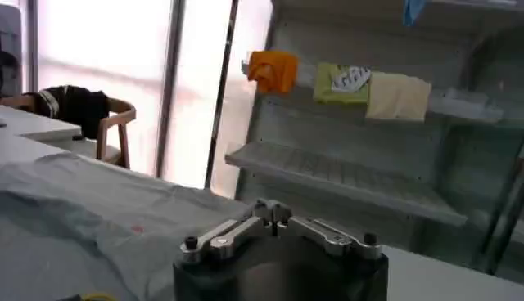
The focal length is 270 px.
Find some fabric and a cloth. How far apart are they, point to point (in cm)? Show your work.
Fabric: pixel (328, 70), depth ~ 96.2 cm
Cloth: pixel (273, 65), depth ~ 98.5 cm
Gap in the image plane ~ 19.6 cm
Depth gap = 98.5 - 96.2 = 2.3 cm
Total distance = sqrt(gap in the image plane**2 + depth gap**2) = sqrt(19.6**2 + 2.3**2) = 19.7 cm
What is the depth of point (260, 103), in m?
1.415
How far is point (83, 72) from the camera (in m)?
1.992
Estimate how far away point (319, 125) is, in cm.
136.1
